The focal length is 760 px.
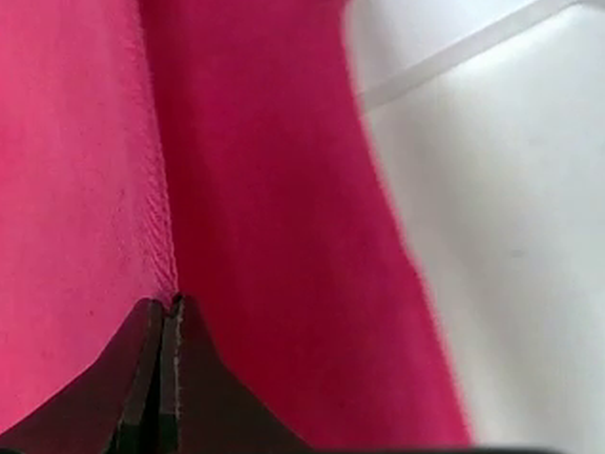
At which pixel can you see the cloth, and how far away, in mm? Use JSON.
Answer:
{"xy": [21, 98], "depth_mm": 262}

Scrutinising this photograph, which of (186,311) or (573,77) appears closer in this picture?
(186,311)

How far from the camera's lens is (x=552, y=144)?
23.4 centimetres

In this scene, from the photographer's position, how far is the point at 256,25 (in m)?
0.253

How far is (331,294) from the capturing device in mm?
233

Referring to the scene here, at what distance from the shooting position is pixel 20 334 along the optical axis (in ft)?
0.831

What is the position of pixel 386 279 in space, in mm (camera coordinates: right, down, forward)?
(25, 16, 233)

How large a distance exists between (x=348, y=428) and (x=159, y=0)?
0.156 meters

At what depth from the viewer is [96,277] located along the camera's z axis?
238mm

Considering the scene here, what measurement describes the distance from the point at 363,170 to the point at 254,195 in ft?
0.114

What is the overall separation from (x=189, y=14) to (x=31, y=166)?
3.04 inches

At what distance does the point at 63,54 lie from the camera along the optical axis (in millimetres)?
251

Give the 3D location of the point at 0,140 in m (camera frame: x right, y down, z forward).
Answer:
(-0.111, -0.032, 0.266)

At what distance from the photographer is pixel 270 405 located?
228 millimetres

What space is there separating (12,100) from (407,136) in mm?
141

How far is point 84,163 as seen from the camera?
243 millimetres

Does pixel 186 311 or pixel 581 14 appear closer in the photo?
pixel 186 311
